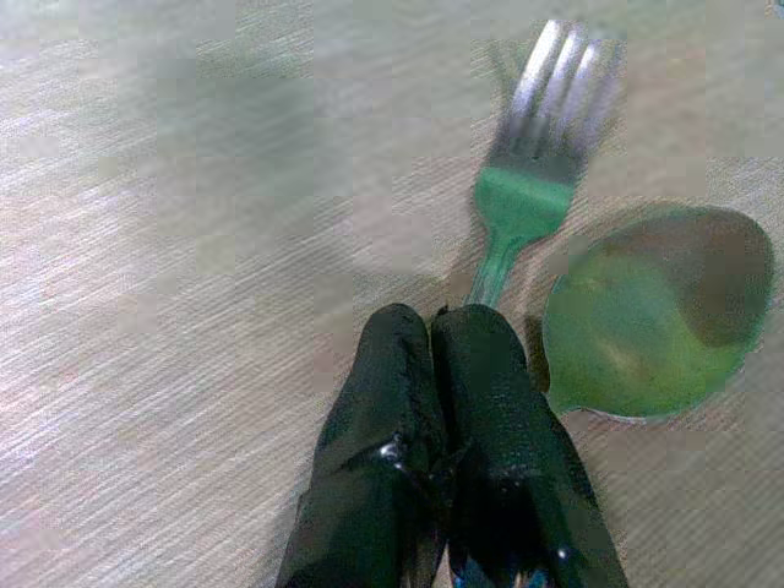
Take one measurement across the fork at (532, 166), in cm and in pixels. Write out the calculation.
Physical size ≈ 2.3 cm
Edges: (491, 149), (576, 185)
Size in the image = √((576 - 491)² + (185 - 149)²) = 92 px
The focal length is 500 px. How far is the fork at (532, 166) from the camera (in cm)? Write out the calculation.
Distance = focal length × physical size / size in the image = 500 × 2.3 / 92 = 12.5 cm
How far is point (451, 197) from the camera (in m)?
0.12
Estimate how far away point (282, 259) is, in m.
0.12
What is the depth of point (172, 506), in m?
0.09
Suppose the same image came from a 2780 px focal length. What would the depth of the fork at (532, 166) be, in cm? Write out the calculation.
Distance = focal length × physical size / size in the image = 2780 × 2.3 / 92 = 69.5 cm
